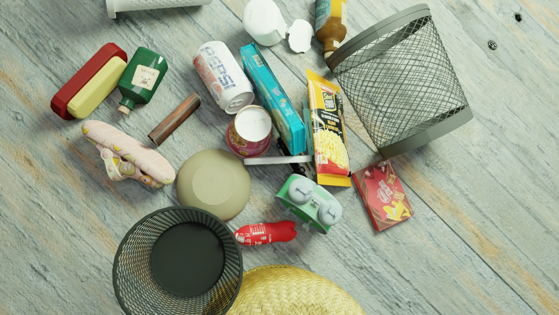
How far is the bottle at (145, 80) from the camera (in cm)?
79.2
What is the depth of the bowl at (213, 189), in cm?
78.8
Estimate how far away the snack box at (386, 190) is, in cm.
85.2
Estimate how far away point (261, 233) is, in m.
0.769
